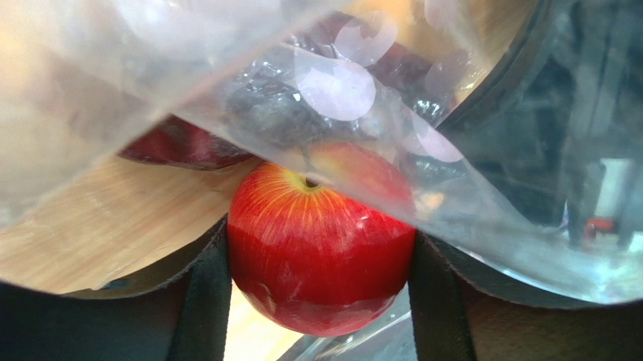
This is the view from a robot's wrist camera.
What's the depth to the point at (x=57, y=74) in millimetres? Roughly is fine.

110 millimeters.

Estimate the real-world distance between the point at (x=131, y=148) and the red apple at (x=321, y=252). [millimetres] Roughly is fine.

85 millimeters.

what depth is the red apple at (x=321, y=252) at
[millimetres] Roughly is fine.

105 millimeters.

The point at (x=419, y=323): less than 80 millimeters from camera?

No.

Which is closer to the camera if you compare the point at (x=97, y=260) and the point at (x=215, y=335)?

The point at (x=215, y=335).

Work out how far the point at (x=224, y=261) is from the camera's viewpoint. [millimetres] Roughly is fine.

116 millimeters.

